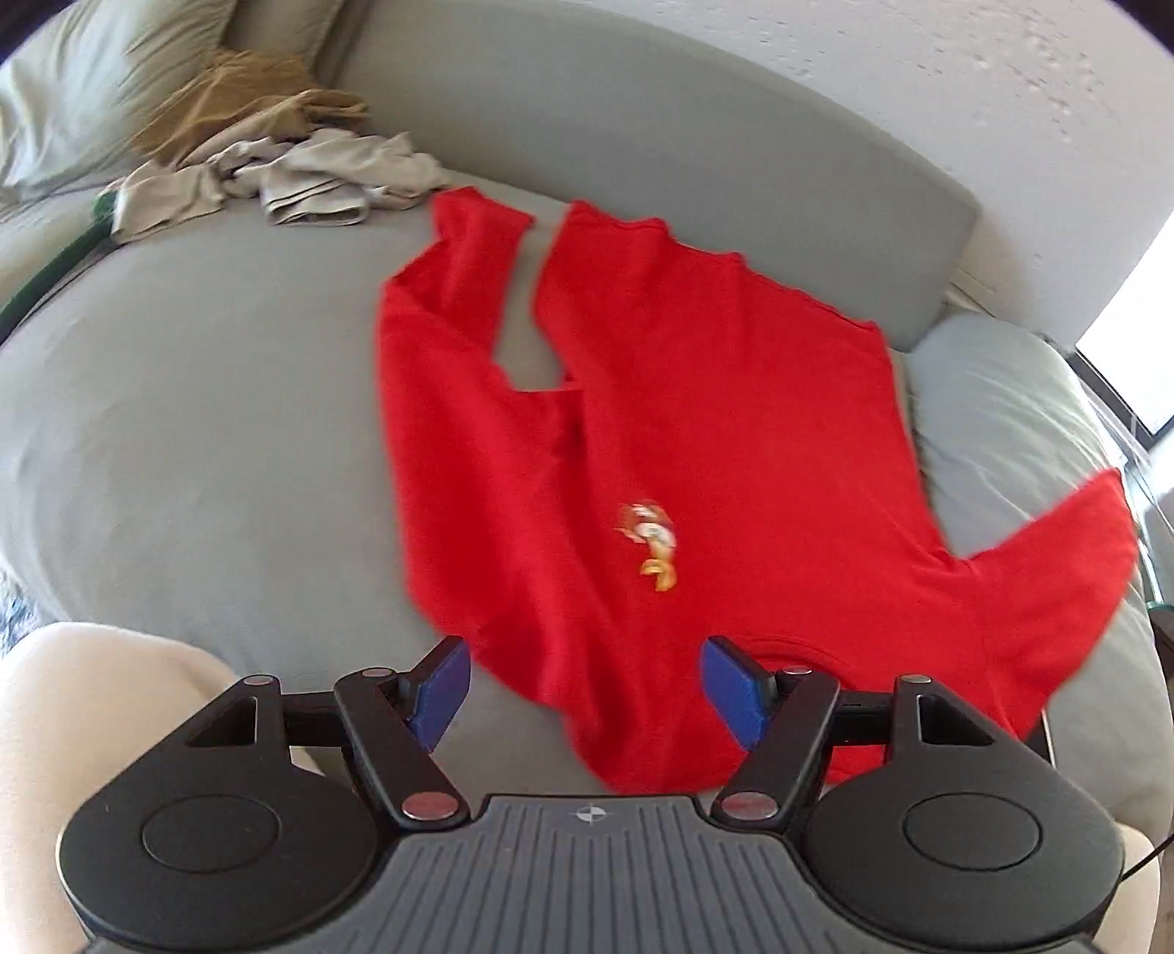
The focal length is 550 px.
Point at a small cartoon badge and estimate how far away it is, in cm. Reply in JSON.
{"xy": [646, 521], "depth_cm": 27.8}
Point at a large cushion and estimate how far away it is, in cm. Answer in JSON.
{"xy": [1009, 439], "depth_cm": 43.2}
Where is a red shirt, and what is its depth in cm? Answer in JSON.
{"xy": [719, 402], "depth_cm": 38.9}
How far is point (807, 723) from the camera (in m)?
0.08
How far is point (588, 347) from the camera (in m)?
0.38
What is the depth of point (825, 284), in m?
0.57
